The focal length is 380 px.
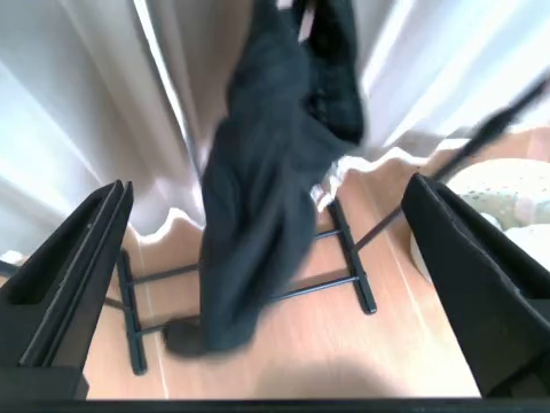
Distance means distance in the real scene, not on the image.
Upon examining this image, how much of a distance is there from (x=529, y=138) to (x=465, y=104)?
564 millimetres

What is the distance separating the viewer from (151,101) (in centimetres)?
69.3

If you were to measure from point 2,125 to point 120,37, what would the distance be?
11.60 inches

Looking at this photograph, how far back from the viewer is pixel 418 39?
0.83 meters

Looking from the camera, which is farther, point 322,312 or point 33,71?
point 322,312

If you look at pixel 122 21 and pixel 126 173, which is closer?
pixel 122 21

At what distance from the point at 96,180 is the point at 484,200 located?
47.65 inches

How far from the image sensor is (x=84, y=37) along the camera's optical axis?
563 millimetres

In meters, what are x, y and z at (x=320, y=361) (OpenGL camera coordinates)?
(0.137, -0.481, -1.190)

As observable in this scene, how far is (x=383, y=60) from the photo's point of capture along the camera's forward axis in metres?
0.84

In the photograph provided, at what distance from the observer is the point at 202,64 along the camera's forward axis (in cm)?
64.1

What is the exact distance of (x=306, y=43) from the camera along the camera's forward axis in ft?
1.22

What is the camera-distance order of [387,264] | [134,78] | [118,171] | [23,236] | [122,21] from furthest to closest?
[387,264] > [23,236] > [118,171] > [134,78] > [122,21]

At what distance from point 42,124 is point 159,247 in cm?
69.1

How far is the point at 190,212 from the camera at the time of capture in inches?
48.60

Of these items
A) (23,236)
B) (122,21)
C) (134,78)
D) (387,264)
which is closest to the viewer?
(122,21)

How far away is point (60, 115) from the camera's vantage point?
0.65m

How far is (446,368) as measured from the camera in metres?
1.21

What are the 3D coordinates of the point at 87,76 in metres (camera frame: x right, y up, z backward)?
(-0.327, 0.227, -0.627)

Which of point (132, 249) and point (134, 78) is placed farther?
point (132, 249)

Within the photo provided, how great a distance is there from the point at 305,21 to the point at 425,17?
1.762 feet

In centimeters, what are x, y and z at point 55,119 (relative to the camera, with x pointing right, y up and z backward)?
(-40.3, 15.9, -65.6)

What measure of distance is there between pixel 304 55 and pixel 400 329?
3.583 ft
